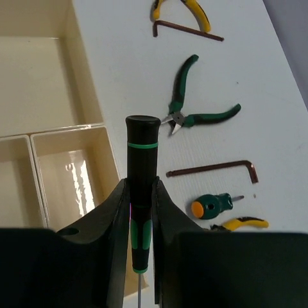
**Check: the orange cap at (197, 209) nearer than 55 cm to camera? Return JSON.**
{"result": true}

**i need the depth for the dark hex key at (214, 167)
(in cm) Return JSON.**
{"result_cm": 38.8}

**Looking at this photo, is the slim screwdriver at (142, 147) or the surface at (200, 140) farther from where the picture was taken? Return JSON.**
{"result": "surface at (200, 140)"}

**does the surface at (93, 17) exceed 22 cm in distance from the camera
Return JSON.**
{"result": true}

